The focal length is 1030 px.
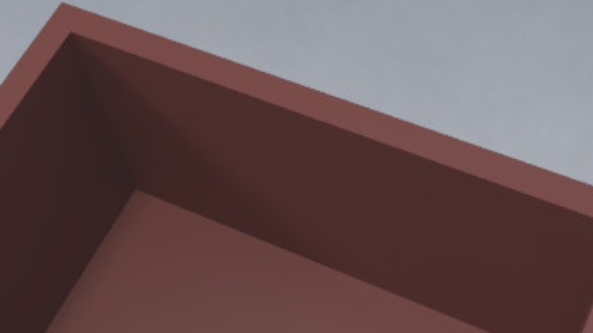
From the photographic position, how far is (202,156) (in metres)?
0.242

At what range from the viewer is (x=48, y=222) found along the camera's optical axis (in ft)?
0.789

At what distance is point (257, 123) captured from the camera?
0.711 feet

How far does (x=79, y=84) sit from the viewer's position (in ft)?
0.761

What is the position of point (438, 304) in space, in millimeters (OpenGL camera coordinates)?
(34, -34, -250)

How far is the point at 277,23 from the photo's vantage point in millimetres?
309

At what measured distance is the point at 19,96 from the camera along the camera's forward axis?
8.38 inches

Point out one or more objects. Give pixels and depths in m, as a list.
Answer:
- bin (245, 282): 0.261 m

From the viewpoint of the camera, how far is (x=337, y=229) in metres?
0.241

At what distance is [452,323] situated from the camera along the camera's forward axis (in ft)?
0.825
